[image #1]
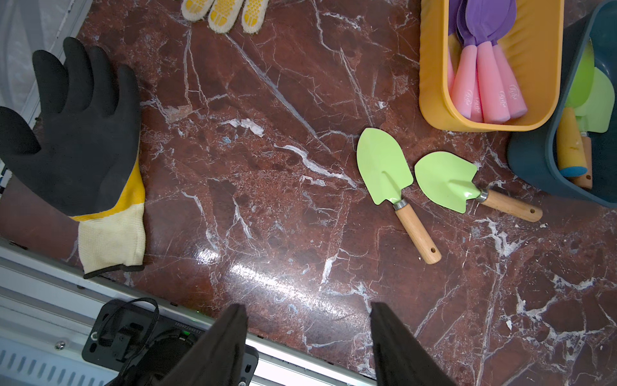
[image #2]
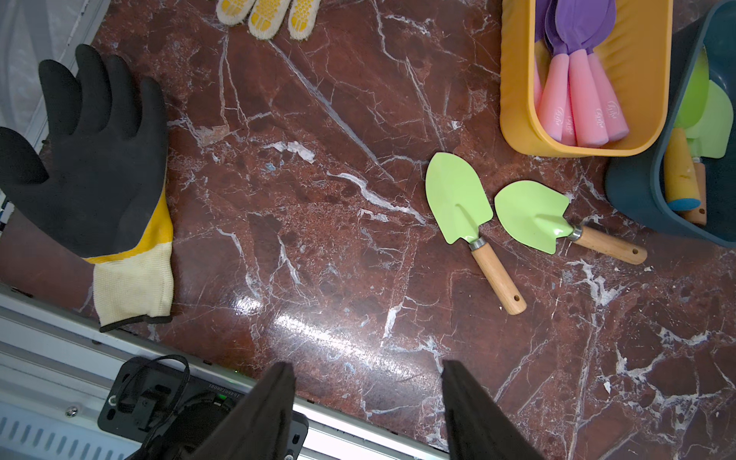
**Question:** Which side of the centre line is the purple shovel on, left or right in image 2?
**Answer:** right

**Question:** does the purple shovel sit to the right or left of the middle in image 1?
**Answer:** right

